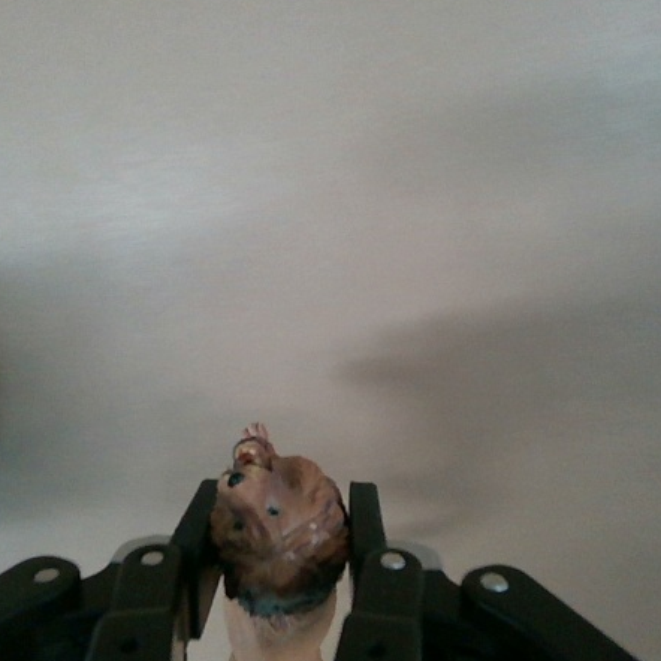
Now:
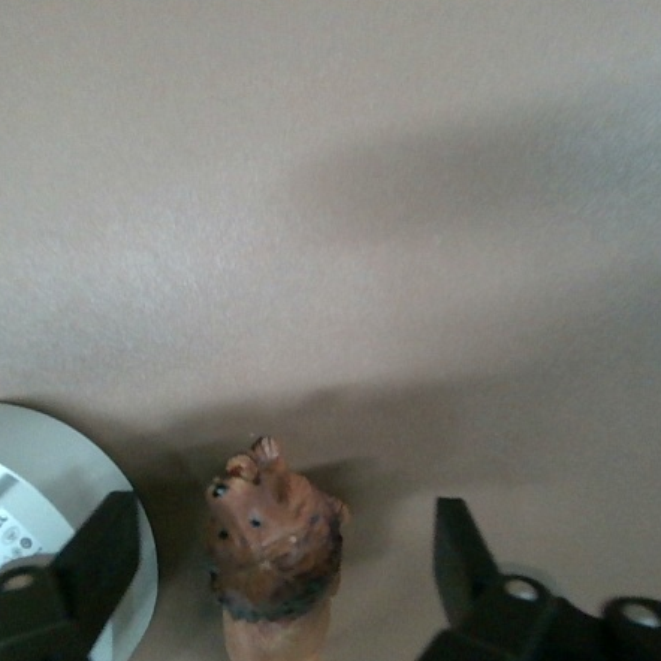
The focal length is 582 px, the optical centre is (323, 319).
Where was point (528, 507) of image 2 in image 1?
[158, 359]
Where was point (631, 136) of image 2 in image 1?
[203, 73]
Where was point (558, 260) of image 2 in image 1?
[160, 169]
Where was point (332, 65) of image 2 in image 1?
out of view
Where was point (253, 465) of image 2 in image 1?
moved
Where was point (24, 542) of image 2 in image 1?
out of view
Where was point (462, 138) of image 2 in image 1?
[82, 74]
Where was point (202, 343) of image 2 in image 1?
out of view
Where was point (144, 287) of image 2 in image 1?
out of view
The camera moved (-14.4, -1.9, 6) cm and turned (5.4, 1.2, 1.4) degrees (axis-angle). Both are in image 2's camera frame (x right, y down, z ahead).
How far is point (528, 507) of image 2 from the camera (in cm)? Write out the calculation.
In image 1: (158, 359)
Lens distortion: small
With the camera's turn undone = (158, 359) rotated by (-5.4, -1.2, -1.4) degrees = (145, 419)
Parallax in x = 145 − 528 = -383 px
Pixels from centre = 145 − 323 = -178 px
Depth = (focal length × move right − pixels from centre × move ahead) / parallax = (582 × (-14.4) − (-178) × 6) / (-383) = (-8380.8 − (-1068)) / (-383) = -7312.8 / (-383) = 19.1 cm
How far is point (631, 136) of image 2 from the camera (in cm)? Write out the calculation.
In image 1: (203, 73)
Lens distortion: small
With the camera's turn undone = (203, 73) rotated by (-5.4, -1.2, -1.4) degrees = (189, 137)
Parallax in x = 189 − 631 = -442 px
Pixels from centre = 189 − 323 = -134 px
Depth = (focal length × move right − pixels from centre × move ahead) / parallax = (582 × (-14.4) − (-134) × 6) / (-442) = (-8380.8 − (-804)) / (-442) = -7576.8 / (-442) = 17.1 cm
